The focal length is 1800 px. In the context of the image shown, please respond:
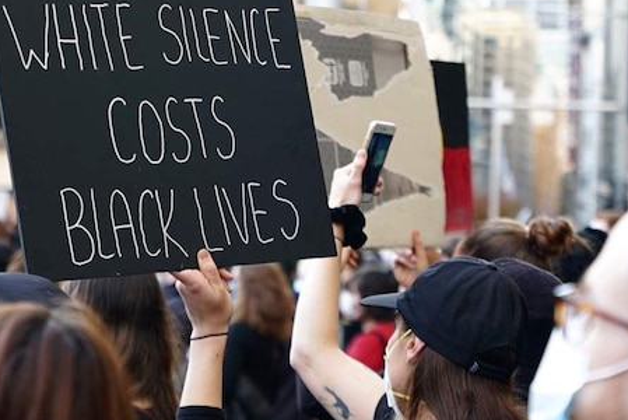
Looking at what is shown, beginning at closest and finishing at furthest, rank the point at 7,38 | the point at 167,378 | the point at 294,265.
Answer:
the point at 7,38 < the point at 167,378 < the point at 294,265

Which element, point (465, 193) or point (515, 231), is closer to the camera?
point (515, 231)

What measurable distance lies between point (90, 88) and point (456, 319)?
3.12ft

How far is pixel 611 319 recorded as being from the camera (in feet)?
8.27

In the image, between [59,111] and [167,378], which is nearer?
[59,111]

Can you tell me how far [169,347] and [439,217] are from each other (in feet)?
4.11

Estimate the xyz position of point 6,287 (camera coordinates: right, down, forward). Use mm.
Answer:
(-674, 170, 3955)

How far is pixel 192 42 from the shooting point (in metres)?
4.25

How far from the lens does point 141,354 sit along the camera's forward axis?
499 cm

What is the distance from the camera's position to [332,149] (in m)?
5.42

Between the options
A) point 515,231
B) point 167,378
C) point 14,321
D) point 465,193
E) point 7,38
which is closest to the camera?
point 14,321

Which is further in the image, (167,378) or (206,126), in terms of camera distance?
(167,378)

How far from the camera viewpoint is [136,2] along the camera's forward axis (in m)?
4.15

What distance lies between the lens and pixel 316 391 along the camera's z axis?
182 inches

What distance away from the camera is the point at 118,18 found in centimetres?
409

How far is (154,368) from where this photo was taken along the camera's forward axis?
16.3 feet

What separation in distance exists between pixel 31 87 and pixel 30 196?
9.8 inches

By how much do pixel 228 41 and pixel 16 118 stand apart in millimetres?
699

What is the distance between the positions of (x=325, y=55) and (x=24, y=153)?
6.05ft

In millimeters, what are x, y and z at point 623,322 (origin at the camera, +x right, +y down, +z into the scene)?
(427, 155, 2503)

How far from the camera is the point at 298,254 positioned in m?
4.26

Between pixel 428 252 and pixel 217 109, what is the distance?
2.44m

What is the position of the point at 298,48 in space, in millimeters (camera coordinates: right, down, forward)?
(-38, -401, 4468)
